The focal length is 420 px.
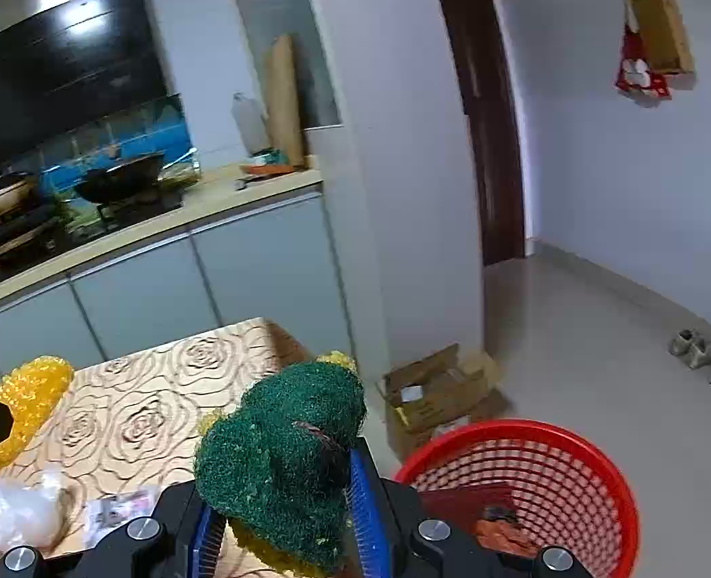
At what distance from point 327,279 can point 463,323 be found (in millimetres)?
423

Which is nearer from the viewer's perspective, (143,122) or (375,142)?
(375,142)

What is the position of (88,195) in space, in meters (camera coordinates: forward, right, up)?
(1.075, -0.800, 0.319)

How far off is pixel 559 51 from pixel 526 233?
1.103m

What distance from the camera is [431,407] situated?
3.404 ft

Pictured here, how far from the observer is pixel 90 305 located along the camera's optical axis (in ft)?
3.209

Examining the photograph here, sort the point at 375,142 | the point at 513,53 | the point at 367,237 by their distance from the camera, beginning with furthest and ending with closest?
the point at 513,53 → the point at 367,237 → the point at 375,142

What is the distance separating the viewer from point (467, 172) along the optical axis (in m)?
1.007

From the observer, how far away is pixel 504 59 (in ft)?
6.254

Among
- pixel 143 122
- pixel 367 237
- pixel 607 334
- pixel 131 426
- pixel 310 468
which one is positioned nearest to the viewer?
pixel 310 468

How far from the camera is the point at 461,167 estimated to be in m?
0.994

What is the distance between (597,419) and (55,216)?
6.498 feet

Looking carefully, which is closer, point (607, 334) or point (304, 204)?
point (304, 204)

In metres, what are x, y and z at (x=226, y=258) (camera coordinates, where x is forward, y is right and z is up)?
(1.108, -0.350, 0.090)

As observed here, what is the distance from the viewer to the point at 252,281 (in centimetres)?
116.0

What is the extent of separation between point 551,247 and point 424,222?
5.076 ft

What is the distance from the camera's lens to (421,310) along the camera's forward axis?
1095 mm

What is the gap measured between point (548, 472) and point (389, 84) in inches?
32.26

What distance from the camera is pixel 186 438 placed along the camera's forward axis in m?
0.371

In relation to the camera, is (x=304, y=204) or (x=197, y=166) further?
(x=197, y=166)

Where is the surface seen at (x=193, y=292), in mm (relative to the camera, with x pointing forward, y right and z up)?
(1097, -446, -1)

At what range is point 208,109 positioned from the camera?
1436 millimetres

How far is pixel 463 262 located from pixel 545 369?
2.071 feet
